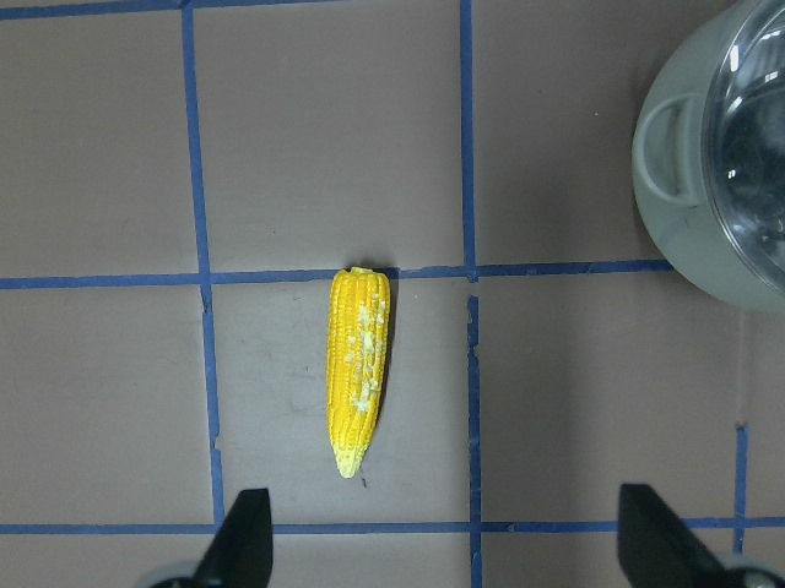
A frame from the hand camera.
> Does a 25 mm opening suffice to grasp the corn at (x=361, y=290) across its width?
no
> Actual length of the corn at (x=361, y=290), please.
approximately 18.2 cm
